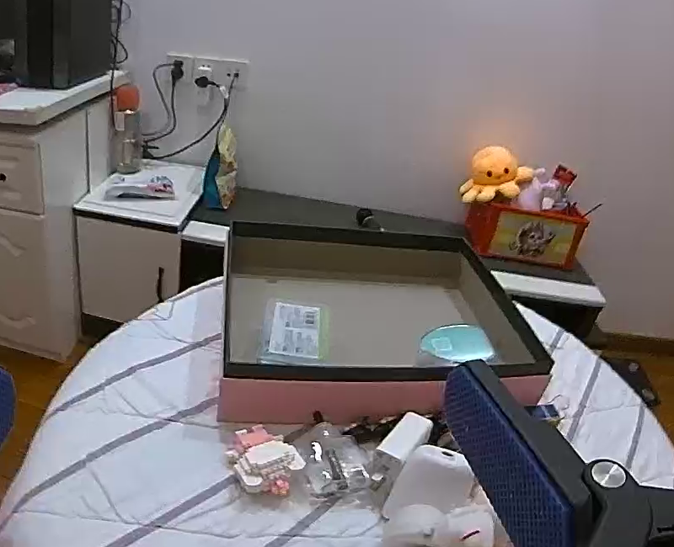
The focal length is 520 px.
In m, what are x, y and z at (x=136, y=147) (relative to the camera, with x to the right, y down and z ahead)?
(-0.588, -0.370, 1.419)

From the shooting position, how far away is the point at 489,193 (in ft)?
4.530

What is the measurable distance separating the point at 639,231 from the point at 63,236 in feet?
6.083

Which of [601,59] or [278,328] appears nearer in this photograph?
[278,328]

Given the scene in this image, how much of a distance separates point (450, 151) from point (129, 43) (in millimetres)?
1031

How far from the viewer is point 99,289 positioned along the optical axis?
134.7 cm

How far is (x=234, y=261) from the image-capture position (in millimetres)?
566

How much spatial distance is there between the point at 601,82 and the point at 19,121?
5.358 feet

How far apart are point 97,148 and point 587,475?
4.768 feet

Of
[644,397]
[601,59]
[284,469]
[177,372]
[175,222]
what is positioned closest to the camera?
[284,469]

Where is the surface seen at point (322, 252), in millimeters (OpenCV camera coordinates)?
(-17, -23, 587)

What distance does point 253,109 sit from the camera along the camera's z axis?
1470mm

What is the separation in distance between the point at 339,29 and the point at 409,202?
1.856ft

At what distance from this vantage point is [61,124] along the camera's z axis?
1070 millimetres

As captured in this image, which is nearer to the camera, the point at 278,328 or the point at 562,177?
the point at 278,328

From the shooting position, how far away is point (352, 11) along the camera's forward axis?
1330mm

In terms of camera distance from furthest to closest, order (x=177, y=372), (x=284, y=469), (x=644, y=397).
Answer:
(x=644, y=397) → (x=177, y=372) → (x=284, y=469)

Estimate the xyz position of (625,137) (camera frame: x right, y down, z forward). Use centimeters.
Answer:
(97.8, -40.4, 148.9)

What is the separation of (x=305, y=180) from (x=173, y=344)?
1.183 meters

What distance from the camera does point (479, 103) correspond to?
1456 mm

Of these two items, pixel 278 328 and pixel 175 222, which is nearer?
pixel 278 328

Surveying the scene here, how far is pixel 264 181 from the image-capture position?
157.6 centimetres

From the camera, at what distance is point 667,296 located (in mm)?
1769
